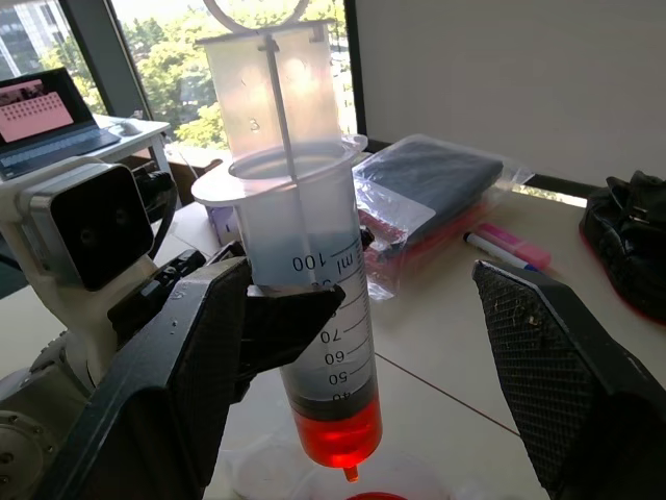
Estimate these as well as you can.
I'm trying to tell which is farther from the camera, the spot at pixel (x=55, y=248) or the spot at pixel (x=517, y=310).
spot at pixel (x=55, y=248)

I'm trying to tell which is farther from the camera, the spot at pixel (x=505, y=383) or the spot at pixel (x=334, y=276).
spot at pixel (x=334, y=276)

I'm trying to tell which is farther from the camera, the spot at pixel (x=565, y=316) or the spot at pixel (x=308, y=142).
spot at pixel (x=308, y=142)

I want to know how far the spot at pixel (x=551, y=335) is from the camera. (in inches) A rough figure will do. Digits only.
3

Compute the norm of the vector from the spot at pixel (x=565, y=316) to the spot at pixel (x=334, y=276). (in inches) A rough figure will do. Digits only.
3

How far is the spot at pixel (x=55, y=248) to the spot at pixel (x=505, y=383)? (in inches) A rough figure will do. Digits only.
6

Now find how far the spot at pixel (x=517, y=310) is from the spot at pixel (x=308, y=142). (in inches) A rough figure will do. Digits only.
3

